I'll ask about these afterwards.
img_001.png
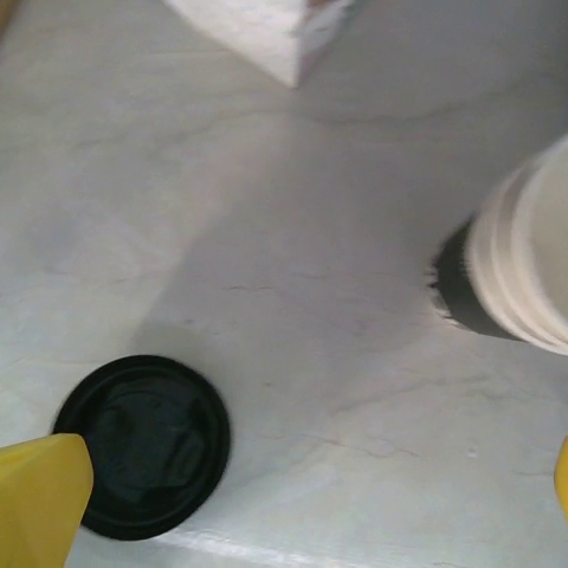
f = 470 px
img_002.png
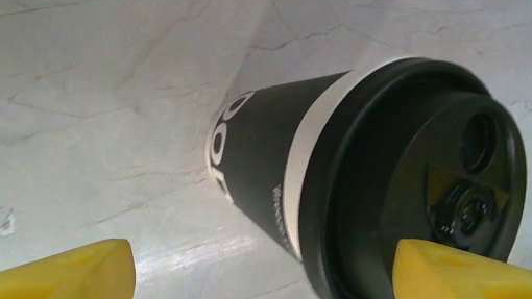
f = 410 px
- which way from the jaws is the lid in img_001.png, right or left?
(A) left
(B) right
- A
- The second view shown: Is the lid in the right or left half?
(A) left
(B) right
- B
